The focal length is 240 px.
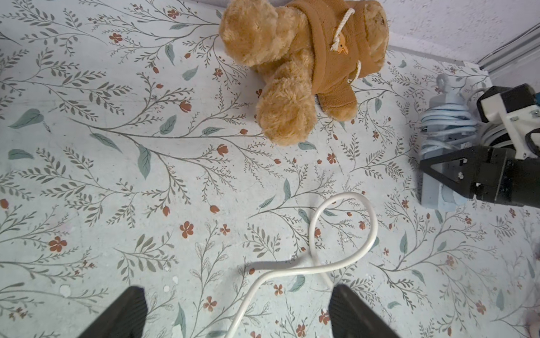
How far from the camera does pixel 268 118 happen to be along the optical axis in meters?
0.27

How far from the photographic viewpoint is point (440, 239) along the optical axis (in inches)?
16.31

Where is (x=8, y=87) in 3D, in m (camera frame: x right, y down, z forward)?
(-0.290, -0.085, 0.233)

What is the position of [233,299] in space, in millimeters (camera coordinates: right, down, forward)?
(-43, 136, 269)

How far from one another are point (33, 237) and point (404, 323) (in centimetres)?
44.7

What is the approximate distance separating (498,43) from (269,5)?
605 mm

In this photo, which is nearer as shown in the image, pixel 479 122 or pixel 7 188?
pixel 7 188

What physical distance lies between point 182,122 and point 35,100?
16.1 cm

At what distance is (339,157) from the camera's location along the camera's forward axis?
378 mm

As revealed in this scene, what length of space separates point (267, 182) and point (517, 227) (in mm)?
488

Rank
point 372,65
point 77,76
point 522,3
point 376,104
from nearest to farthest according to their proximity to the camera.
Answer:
point 77,76
point 372,65
point 376,104
point 522,3

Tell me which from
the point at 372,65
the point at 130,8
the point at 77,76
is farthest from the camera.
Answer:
the point at 372,65

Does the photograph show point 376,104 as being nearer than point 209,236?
No

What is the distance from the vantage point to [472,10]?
48.9 cm

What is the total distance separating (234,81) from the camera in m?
0.34

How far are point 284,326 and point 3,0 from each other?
0.50 meters

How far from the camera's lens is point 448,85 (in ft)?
1.73

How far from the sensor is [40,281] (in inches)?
8.16

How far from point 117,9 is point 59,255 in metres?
0.30

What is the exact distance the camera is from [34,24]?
0.26 meters

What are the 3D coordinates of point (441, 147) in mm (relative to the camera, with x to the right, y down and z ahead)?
(280, -35, 432)

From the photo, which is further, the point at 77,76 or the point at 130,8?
the point at 130,8

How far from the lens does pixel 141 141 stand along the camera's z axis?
0.27 metres
